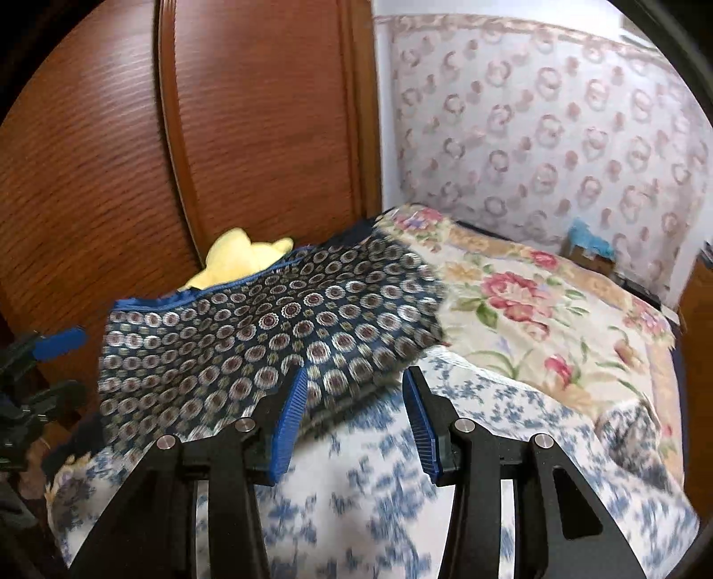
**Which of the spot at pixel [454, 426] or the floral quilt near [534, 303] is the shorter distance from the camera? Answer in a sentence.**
Looking at the spot at pixel [454, 426] and the floral quilt near [534, 303], what sits nearer the lens is the spot at pixel [454, 426].

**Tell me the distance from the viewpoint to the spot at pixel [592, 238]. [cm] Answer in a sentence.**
From the lens, the spot at pixel [592, 238] is about 117.1 cm away.

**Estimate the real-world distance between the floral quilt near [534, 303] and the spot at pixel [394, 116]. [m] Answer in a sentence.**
A string stretched from the floral quilt near [534, 303] to the spot at pixel [394, 116] would measure 1.709 m.

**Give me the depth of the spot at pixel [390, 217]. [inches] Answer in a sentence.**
From the lens, the spot at pixel [390, 217] is about 44.9 in away.

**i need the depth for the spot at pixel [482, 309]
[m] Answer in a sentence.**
The spot at pixel [482, 309] lies at roughly 0.702 m from the camera.

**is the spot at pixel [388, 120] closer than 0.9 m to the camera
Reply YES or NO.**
NO.

